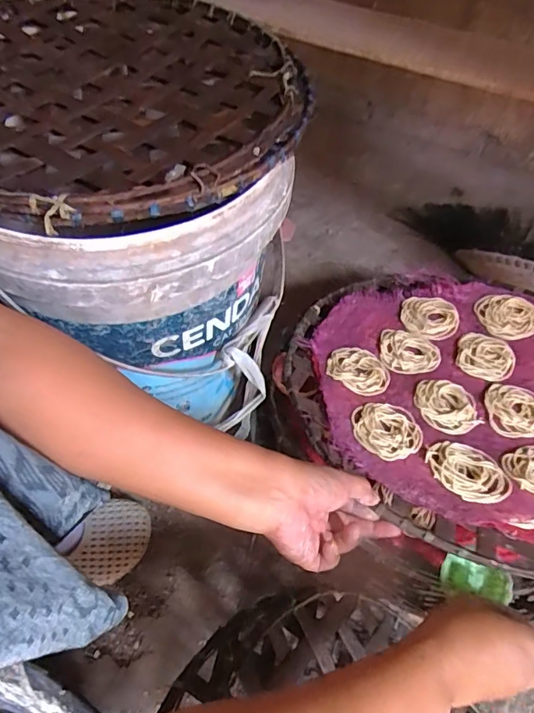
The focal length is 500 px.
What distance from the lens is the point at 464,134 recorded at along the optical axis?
3.472ft

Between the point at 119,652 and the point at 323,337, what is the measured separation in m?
0.418

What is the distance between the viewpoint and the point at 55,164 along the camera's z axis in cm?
34.7

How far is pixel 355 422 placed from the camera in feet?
1.636

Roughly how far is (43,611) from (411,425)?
0.392 meters

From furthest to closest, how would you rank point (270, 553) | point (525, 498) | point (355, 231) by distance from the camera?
point (355, 231) > point (270, 553) > point (525, 498)

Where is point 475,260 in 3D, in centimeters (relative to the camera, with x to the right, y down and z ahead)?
(34.7, -15.8, 88.2)

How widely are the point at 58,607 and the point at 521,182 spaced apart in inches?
45.07

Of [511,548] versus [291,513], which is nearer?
[291,513]

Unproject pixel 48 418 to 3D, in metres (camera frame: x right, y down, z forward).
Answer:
(-0.136, 0.039, 0.298)

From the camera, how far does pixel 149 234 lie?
33.2cm

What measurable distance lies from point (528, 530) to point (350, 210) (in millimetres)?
671

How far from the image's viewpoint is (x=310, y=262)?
2.882 feet

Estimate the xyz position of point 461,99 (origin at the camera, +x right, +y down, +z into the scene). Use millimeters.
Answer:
(361, -477, 1003)

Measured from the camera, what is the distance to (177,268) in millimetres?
358

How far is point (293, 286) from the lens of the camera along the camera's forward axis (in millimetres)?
813

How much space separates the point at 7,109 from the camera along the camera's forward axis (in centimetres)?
39.5

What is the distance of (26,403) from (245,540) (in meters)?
0.379

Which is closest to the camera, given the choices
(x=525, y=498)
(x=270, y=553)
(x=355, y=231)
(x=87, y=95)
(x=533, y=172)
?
(x=87, y=95)

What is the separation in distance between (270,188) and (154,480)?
9.31 inches

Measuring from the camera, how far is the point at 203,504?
13.03 inches

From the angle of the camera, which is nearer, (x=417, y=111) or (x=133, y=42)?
(x=133, y=42)

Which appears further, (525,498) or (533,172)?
(533,172)
